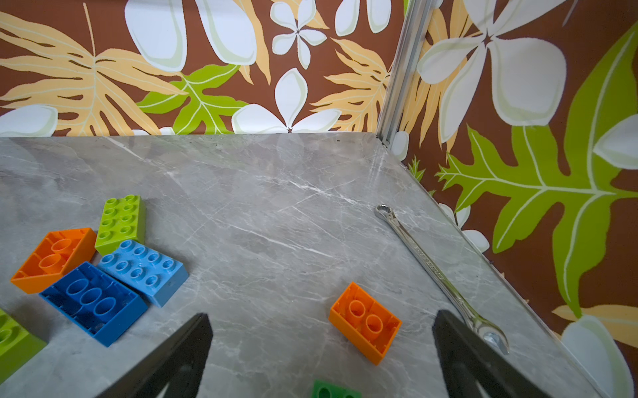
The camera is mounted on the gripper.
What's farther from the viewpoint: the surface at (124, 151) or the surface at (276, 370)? The surface at (124, 151).
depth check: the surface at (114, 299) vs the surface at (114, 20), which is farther The surface at (114, 20).
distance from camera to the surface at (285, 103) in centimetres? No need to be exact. Approximately 46 centimeters.
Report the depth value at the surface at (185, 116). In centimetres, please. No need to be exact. Approximately 43 centimeters.
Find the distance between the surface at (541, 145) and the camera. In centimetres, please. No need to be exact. Approximately 25 centimeters.
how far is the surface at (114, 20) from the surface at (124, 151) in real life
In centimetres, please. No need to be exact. Approximately 18 centimeters.
